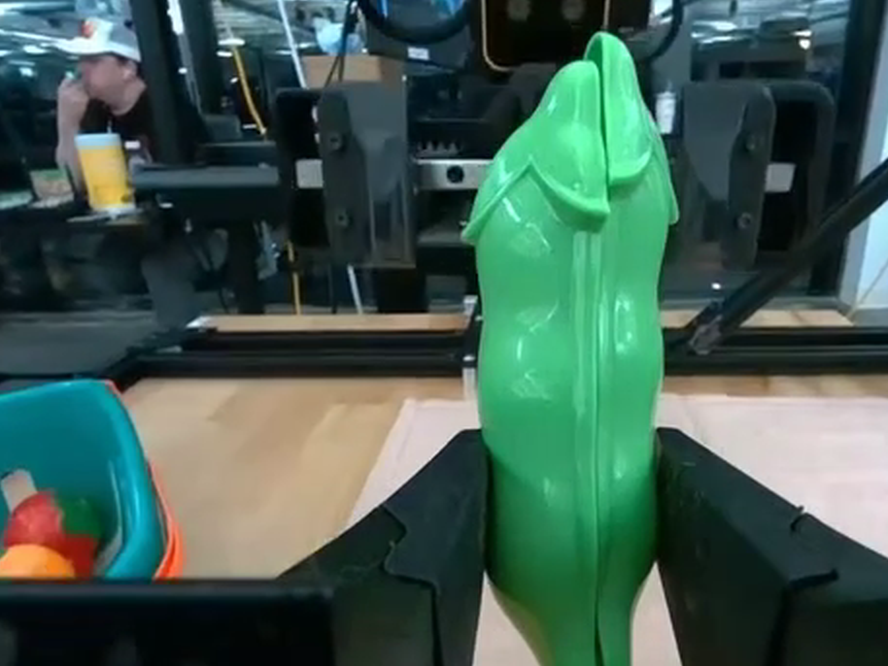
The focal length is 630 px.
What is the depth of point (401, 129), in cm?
19.9
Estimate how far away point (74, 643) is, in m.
0.035
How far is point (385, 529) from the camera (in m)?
0.069
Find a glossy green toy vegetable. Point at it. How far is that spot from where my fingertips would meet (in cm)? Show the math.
Where the fingertips would meet: at (573, 460), depth ≈ 11.0 cm
Glossy green toy vegetable: at (578, 344), depth ≈ 8.9 cm
Ahead = object depth - fingertip depth = 8.9 - 11.0 = -2.1 cm
Right of the fingertips ≈ -0.1 cm
Down from the fingertips ≈ -2.0 cm
Total distance = sqrt(ahead^2 + right^2 + down^2) = sqrt((-2.1)^2 + (-0.1)^2 + (-2.0)^2) = 2.9 cm
